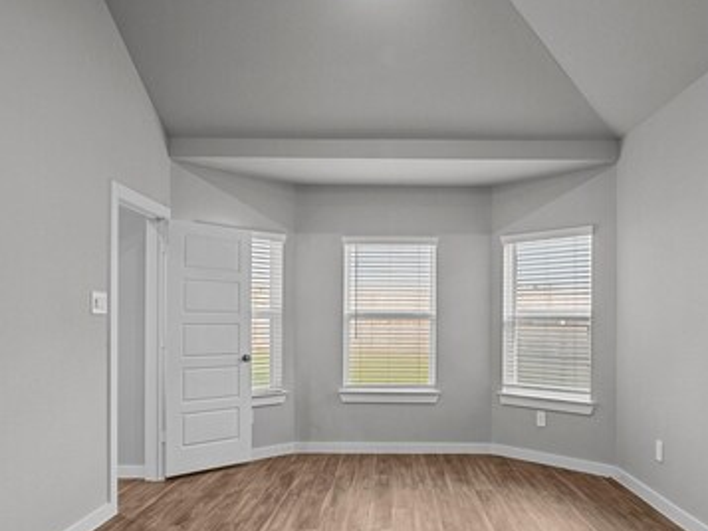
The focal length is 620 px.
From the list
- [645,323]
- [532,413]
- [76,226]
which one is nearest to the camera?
[76,226]

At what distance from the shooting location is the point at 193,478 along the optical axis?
15.5 ft

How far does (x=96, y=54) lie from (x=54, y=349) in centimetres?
177

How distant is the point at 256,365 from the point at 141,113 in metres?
2.27

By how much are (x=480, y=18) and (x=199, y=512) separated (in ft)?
11.9

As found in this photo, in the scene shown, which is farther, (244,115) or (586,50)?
(244,115)

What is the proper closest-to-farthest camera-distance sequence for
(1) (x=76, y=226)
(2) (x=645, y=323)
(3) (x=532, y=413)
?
(1) (x=76, y=226)
(2) (x=645, y=323)
(3) (x=532, y=413)

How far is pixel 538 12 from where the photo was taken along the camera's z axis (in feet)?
12.5

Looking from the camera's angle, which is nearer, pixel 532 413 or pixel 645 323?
pixel 645 323

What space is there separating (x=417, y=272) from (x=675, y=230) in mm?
2398

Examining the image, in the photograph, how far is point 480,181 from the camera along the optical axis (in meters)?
5.41

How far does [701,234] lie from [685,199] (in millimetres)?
314

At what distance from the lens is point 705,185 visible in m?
3.44

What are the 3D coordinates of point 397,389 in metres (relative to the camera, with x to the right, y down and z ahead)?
(0.41, 1.15, 5.58)

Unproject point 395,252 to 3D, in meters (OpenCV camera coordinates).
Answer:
(0.40, -0.11, 5.71)

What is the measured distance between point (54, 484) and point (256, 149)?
2.74 metres

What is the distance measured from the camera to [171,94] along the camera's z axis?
458 cm

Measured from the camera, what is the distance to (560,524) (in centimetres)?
356

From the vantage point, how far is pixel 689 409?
138 inches

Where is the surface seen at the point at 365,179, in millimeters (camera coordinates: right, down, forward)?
(117, -738, 5423)

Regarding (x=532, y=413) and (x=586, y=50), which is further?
(x=532, y=413)

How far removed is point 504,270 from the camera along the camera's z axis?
546 centimetres

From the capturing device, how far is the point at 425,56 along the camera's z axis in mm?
4244
